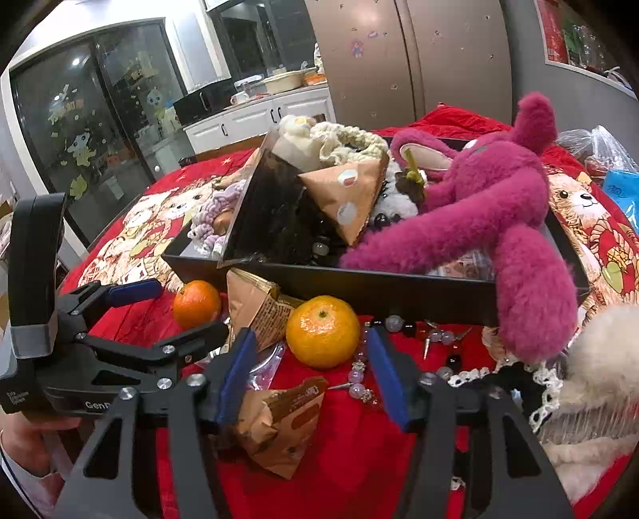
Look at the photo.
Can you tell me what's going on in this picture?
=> A gripper reaches toward a table with a red patterned cloth, where a black box of plush toys and trinkets sits among citrus fruits, beads and brown packets, with a kitchen area behind.
What's the camera depth reading for the point at (139, 214)? Answer in a sentence.
=> Looking through the camera, the point at (139, 214) is about 39.4 centimeters away.
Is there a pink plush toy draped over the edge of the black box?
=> Yes, there is.
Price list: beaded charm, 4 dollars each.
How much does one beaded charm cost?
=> 4 dollars
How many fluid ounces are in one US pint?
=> There are 16 US fluid ounces in one US pint.
How far is the black tray located at (400, 288) from where the picture was taken? Answer in a sentence.
=> Relative to the camera, the black tray located at (400, 288) sits at a depth of 11.6 centimeters.
Which is nearest the camera out of the point at (358, 264) and the point at (314, 166)? Answer in a sentence.
=> Looking at the point at (358, 264) and the point at (314, 166), what sits nearer the lens is the point at (358, 264).
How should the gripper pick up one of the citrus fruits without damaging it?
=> Close the jaws gently around its middle and squeeze only enough to keep it from slipping.
